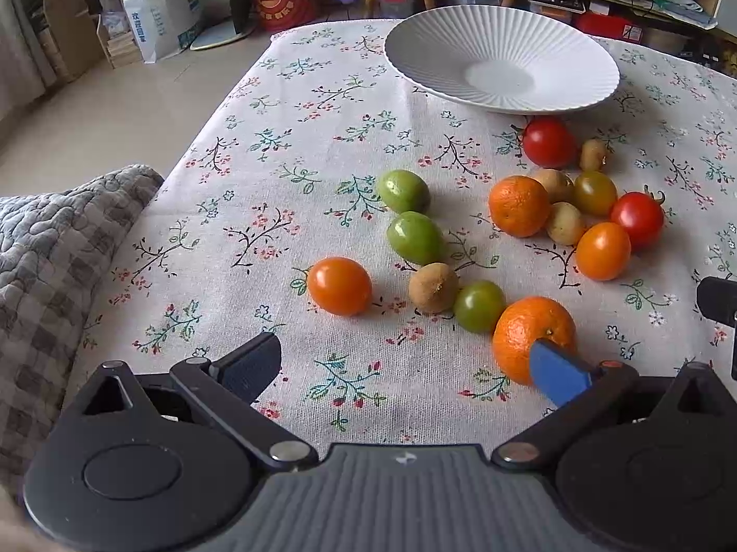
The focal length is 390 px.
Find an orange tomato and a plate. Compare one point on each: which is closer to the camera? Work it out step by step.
Orange tomato: pixel (337, 282), depth ≈ 19.5 cm
Plate: pixel (496, 59), depth ≈ 34.9 cm
Compare the depths: 19.5 < 34.9
Closer to the camera: orange tomato
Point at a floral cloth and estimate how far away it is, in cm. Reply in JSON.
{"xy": [273, 190], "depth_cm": 26.5}
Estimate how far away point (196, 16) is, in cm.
118.9
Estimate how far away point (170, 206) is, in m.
0.27
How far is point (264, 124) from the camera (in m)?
0.32
